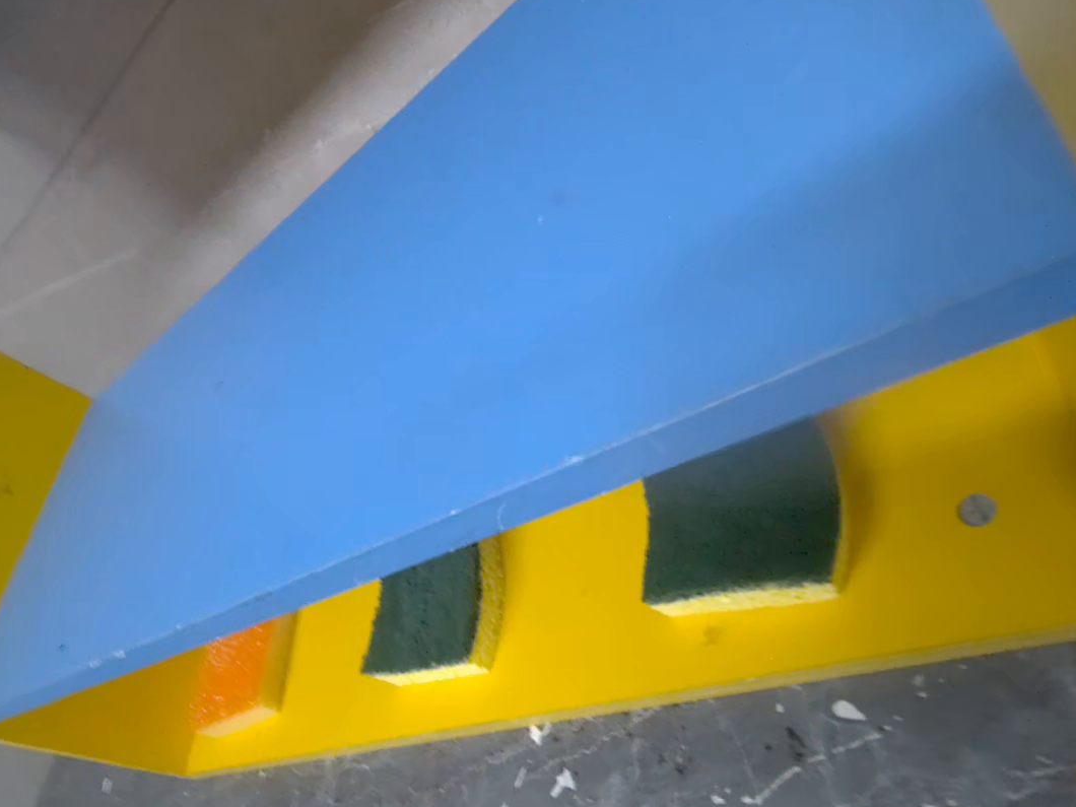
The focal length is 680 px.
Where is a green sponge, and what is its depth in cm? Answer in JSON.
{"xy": [746, 514], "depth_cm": 22.5}
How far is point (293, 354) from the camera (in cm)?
24.6
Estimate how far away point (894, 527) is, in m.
0.214
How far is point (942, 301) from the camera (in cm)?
9.1
